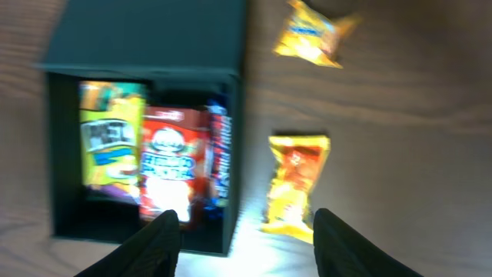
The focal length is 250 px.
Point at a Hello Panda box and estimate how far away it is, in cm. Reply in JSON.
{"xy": [174, 131], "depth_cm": 27.0}
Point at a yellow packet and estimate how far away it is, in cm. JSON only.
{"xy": [301, 152], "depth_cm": 28.8}
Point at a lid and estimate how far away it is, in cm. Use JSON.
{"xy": [128, 38], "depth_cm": 24.3}
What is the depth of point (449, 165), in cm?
29.1
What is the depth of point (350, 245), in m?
0.068
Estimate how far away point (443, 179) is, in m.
0.293
